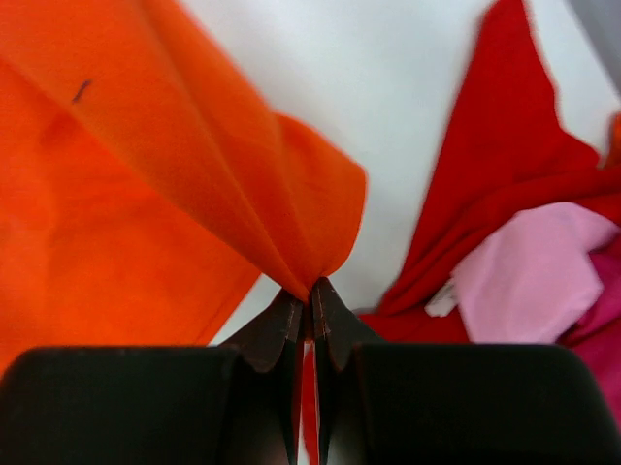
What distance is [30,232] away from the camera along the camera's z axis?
0.182m

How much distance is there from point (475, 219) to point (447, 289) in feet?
0.163

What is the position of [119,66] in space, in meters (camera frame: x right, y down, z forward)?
(-0.080, -0.071, 0.163)

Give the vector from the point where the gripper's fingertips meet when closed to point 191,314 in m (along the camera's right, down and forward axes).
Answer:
(-0.067, 0.028, 0.072)

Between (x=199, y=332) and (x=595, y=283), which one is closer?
(x=595, y=283)

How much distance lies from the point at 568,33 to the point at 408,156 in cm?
13.4

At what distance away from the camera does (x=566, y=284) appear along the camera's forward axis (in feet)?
0.629

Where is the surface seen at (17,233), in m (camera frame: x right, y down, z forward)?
(-0.138, 0.001, 0.180)

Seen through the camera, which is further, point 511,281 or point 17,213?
point 511,281

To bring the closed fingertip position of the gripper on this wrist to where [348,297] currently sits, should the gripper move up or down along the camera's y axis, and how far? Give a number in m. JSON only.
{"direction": "down", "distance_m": 0.024}

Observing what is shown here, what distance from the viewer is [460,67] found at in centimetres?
22.8

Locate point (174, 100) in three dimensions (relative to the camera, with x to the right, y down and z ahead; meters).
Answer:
(-0.061, -0.060, 0.174)

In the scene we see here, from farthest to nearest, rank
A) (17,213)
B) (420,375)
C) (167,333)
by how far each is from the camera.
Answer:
(167,333), (17,213), (420,375)

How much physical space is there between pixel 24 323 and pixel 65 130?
3.92 inches

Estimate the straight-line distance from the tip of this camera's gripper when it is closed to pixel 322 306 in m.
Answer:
0.044

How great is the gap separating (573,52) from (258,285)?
0.840ft

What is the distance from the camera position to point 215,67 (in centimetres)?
18.3

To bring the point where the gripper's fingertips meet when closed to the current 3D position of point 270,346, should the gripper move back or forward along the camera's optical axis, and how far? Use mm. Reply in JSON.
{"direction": "back", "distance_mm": 69}

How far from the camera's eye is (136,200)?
196mm

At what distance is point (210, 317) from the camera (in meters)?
0.225

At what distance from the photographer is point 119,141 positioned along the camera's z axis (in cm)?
17.6

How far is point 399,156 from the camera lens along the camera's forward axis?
0.766ft

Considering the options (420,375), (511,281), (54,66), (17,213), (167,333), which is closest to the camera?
(420,375)

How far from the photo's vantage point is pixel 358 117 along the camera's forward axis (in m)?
0.217

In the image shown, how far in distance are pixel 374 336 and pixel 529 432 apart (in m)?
0.060

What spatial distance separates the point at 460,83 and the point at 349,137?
0.078 metres
